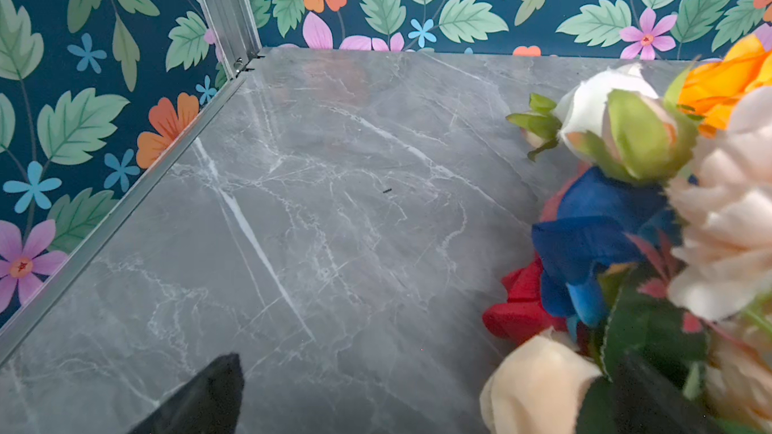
The distance separating the red rose near x=518, y=318 from the fingertips is 0.08 m.
